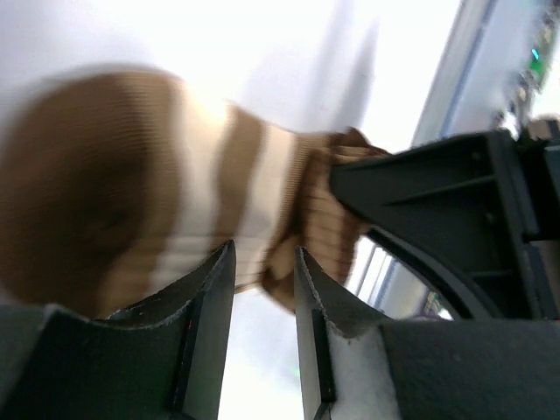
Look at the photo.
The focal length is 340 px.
Tell me how far it is between the surface at (483, 66) and the surface at (225, 115). A rough figure will do. Answer: 431 mm
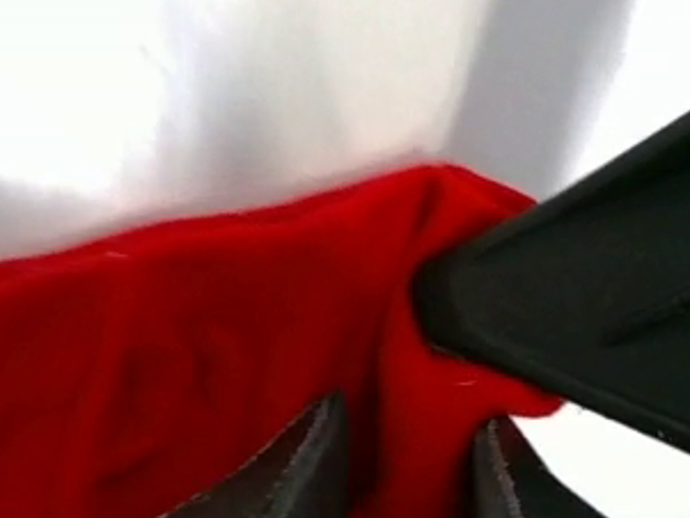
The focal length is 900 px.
Tell me how far it is between the surface at (386, 491) and the surface at (652, 51). A rough figure will do. Answer: 112 mm
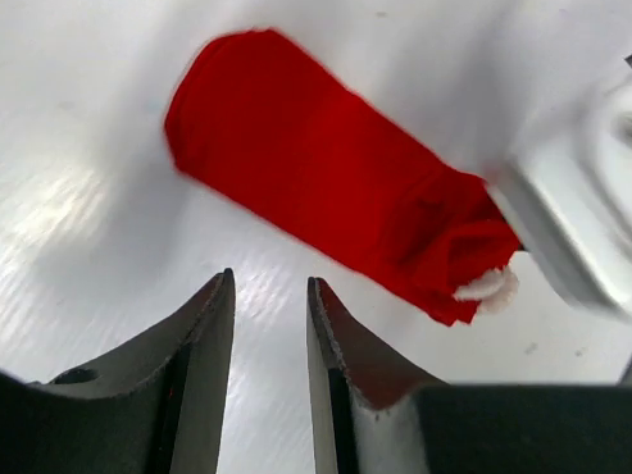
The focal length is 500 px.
Tell me how far it is between the surface at (291, 457) and the surface at (253, 242). A rough figure will do. Answer: 123 mm
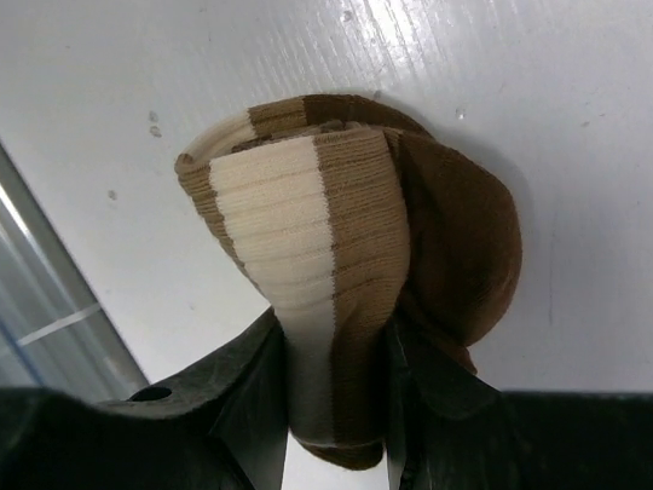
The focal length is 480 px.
Tell me how far it is between the surface at (198, 470) and the surface at (381, 324). A rough figure will do. Answer: 67 mm
